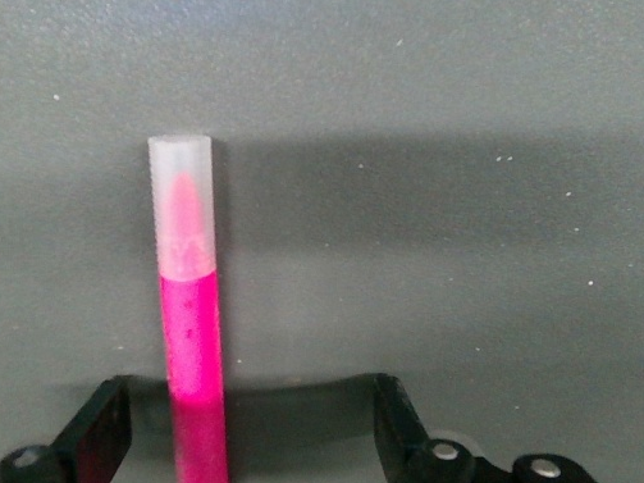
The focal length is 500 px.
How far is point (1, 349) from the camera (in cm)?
15.0
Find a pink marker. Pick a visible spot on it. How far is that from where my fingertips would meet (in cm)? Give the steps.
Where the fingertips would meet: at (253, 417), depth ≈ 16.4 cm
Pink marker: at (179, 159), depth ≈ 12.5 cm
Forward = object depth - fingertip depth = 12.5 - 16.4 = -3.9 cm
Right of the fingertips ≈ -1.6 cm
Down from the fingertips ≈ -8.0 cm
Total distance = √(forward² + right² + down²) = √((-3.9)² + (-1.6)² + (-8.0)²) = 9.0 cm
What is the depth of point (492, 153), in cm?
13.0
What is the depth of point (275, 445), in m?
0.161
